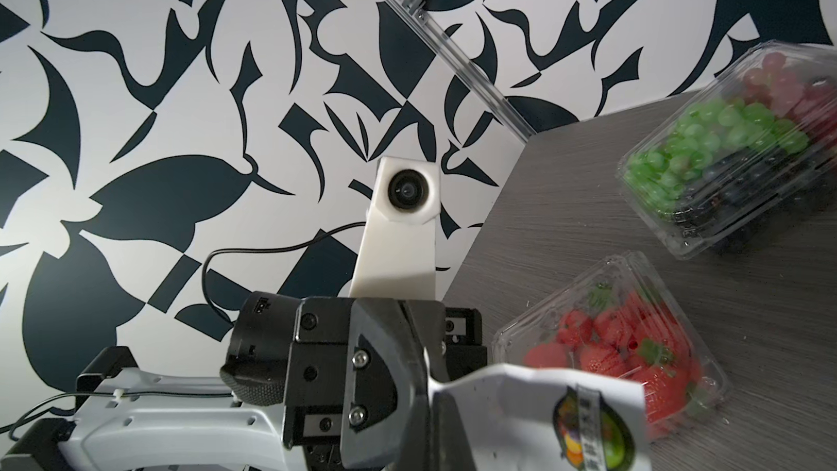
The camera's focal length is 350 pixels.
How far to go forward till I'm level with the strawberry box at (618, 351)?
17.8 centimeters
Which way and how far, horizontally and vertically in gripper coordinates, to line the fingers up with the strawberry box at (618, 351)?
17.0 centimeters to the right / 16.7 centimeters down
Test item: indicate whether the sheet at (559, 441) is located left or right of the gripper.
right
